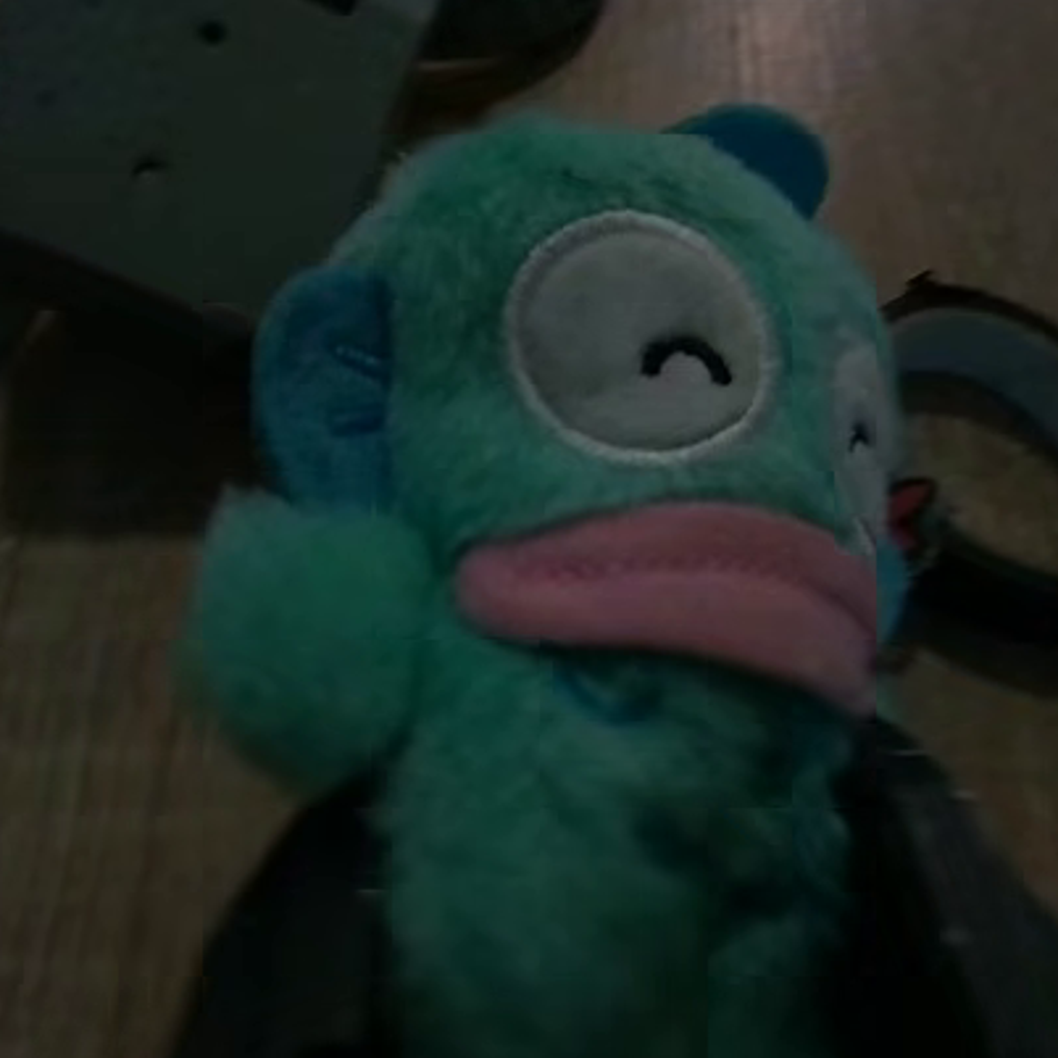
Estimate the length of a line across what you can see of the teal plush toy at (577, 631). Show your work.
Actual size: about 5.4 cm
Edge pixels: (190, 628), (875, 635)
Size in pixels = sqrt((875 - 190)^2 + (635 - 628)^2) = 685 px
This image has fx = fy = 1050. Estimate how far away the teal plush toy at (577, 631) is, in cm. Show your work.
Distance = focal length * actual size / size in pixels = 1050 * 5.4 / 685 = 8.3 cm
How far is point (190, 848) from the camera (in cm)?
12.1
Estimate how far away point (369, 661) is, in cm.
7.9
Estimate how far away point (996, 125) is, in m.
0.18
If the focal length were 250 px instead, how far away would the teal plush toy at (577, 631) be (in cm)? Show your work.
Distance = focal length * actual size / size in pixels = 250 * 5.4 / 685 = 2.0 cm
